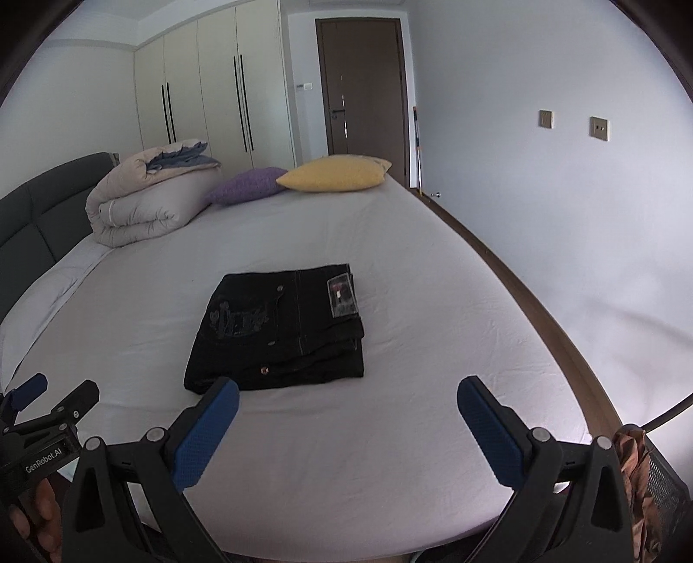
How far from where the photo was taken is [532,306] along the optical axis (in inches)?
47.88

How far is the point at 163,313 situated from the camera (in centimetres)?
45.1

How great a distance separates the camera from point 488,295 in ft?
1.310

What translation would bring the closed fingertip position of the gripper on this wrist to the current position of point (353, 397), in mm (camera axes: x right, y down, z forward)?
(5, 70, 150)

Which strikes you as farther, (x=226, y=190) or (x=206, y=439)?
(x=226, y=190)

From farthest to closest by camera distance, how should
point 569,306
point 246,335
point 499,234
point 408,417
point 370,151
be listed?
1. point 370,151
2. point 499,234
3. point 569,306
4. point 246,335
5. point 408,417

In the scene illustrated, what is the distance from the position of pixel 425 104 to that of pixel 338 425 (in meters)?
2.867

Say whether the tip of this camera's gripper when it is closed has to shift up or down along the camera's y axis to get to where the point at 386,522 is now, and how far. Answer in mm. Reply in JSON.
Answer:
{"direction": "down", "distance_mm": 150}

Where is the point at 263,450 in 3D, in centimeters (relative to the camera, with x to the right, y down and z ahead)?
(-8.6, 15.2, 23.0)

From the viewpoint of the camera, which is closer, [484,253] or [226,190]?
[226,190]

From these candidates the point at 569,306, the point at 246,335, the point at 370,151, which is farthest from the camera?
the point at 370,151

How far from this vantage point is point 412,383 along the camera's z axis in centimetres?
28.5

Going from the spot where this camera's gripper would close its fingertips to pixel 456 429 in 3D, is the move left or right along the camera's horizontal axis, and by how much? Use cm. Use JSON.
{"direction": "right", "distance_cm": 10.8}

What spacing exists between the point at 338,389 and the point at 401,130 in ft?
9.786

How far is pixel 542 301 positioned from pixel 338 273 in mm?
1383

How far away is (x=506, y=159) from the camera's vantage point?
130.3 cm

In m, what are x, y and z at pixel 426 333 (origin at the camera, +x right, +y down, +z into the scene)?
(0.106, 0.044, 0.349)

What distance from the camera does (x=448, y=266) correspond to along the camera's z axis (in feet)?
1.587

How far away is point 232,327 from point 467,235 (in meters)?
2.006

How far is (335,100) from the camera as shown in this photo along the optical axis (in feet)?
7.777

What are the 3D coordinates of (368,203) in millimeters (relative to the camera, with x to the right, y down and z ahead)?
(69, -329, 858)

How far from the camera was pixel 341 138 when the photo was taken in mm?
2675

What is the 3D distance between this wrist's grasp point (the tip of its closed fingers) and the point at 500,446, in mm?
80

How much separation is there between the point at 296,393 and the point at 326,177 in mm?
891

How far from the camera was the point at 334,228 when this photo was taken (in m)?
0.686

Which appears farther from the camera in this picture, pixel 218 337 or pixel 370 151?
pixel 370 151

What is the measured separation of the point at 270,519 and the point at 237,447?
0.088 metres
